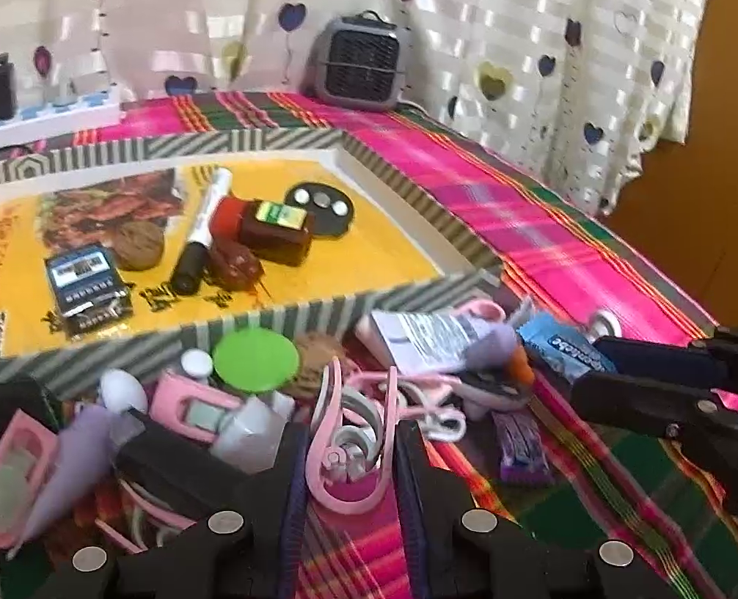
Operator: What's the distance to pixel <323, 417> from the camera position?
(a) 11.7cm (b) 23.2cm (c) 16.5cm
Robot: (a)
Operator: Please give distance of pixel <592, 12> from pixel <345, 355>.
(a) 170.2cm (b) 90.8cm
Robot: (b)
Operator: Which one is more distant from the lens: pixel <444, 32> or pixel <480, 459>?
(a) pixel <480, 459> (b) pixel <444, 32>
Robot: (b)
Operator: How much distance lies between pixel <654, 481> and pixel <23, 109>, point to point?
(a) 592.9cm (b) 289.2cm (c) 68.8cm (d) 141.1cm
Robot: (c)
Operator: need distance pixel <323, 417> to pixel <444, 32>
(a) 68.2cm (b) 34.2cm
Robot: (a)
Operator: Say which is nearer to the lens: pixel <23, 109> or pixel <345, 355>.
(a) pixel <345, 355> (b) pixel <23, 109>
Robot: (a)
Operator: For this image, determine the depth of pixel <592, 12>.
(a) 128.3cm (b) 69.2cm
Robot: (b)
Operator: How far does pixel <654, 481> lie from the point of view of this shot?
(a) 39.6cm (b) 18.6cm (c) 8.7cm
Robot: (b)
